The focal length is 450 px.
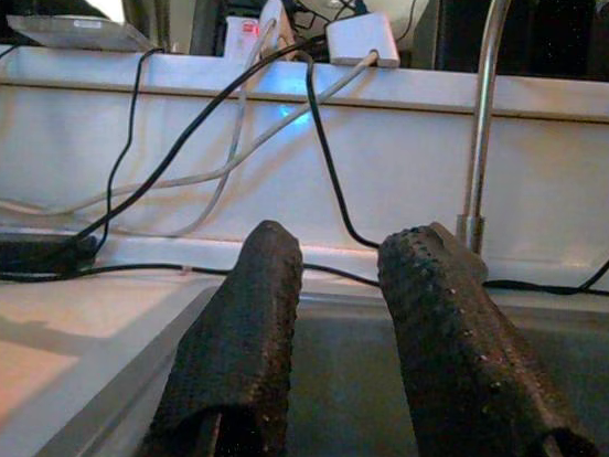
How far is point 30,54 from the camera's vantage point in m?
0.466

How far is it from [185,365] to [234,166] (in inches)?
15.16

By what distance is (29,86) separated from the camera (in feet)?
1.606

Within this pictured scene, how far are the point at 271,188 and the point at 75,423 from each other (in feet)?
1.040

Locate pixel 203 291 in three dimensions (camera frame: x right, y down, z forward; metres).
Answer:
(-0.095, 0.059, 0.421)

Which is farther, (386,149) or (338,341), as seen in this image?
(386,149)

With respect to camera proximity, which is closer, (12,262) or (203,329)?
(203,329)

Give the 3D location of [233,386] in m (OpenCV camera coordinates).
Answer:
(-0.009, 0.021, 0.059)

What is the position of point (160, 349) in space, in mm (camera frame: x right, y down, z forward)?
(-94, 79, 294)

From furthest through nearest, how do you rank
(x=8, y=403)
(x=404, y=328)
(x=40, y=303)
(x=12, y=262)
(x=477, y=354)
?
(x=12, y=262) → (x=40, y=303) → (x=8, y=403) → (x=404, y=328) → (x=477, y=354)

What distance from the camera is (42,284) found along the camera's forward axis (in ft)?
1.384

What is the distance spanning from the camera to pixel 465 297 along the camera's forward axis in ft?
0.235

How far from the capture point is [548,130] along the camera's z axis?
47.0 cm

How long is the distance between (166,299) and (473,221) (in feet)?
0.980

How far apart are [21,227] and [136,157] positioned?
0.151 meters

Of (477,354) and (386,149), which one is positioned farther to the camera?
(386,149)

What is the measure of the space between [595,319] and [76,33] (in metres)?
0.570

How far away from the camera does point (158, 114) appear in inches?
18.89

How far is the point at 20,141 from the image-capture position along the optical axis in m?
0.494

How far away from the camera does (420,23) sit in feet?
2.060

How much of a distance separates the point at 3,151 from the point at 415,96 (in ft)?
1.497

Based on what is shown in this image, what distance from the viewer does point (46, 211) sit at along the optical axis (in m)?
0.483

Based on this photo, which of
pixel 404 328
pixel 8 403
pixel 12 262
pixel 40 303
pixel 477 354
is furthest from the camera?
pixel 12 262
